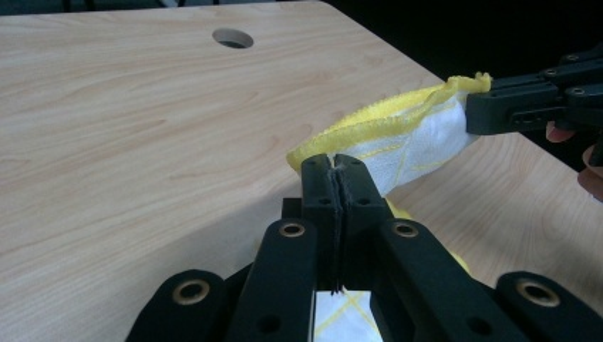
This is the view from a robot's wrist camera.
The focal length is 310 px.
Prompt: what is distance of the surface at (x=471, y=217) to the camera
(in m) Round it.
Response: 0.28

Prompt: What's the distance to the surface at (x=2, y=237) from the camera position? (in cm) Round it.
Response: 17

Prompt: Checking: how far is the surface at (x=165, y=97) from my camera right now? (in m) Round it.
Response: 0.27

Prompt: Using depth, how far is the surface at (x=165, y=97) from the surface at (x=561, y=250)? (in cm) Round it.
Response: 38

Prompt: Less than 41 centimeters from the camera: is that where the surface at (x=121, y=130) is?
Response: yep

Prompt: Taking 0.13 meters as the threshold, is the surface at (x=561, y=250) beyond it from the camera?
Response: yep

